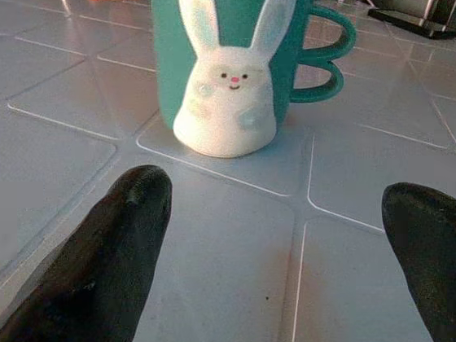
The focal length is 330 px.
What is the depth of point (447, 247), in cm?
7.3
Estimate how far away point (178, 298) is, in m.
0.122
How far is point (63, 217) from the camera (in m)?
0.147
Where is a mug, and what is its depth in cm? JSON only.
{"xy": [230, 29], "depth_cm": 14.5}
